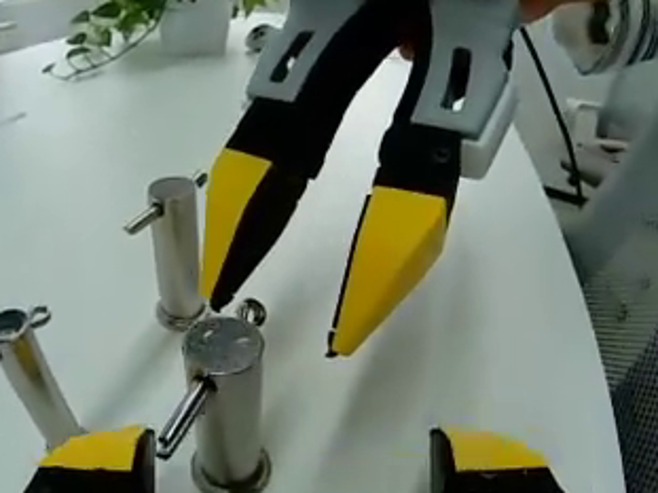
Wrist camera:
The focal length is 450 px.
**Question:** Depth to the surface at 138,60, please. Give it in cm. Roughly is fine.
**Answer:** roughly 71 centimeters

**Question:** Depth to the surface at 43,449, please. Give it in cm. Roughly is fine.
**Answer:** roughly 12 centimeters

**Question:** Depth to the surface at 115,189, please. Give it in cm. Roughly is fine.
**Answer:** roughly 29 centimeters

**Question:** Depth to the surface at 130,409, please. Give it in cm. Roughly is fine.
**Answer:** roughly 15 centimeters

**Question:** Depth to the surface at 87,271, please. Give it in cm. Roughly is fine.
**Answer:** roughly 21 centimeters

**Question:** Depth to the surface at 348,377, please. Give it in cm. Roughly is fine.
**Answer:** roughly 18 centimeters

